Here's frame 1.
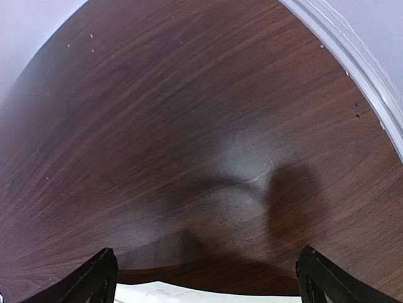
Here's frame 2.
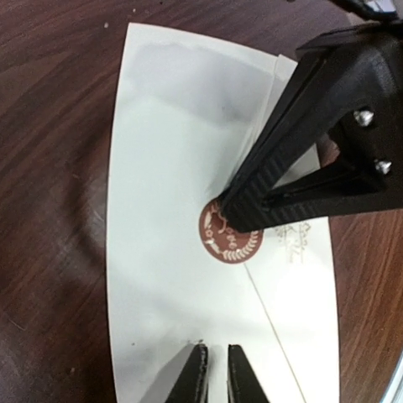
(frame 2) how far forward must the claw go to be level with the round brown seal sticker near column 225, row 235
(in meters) The axial distance from the jaws to the round brown seal sticker near column 225, row 235 is 0.041 m.
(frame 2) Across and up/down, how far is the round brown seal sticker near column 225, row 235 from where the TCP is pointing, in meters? Getting the TCP in line with the round brown seal sticker near column 225, row 235 takes 0.003 m to the right and 0.028 m up.
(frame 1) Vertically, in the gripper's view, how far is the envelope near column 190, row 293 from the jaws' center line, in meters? Seen from the wrist camera, the envelope near column 190, row 293 sits off the gripper axis vertically, at 0.085 m down.
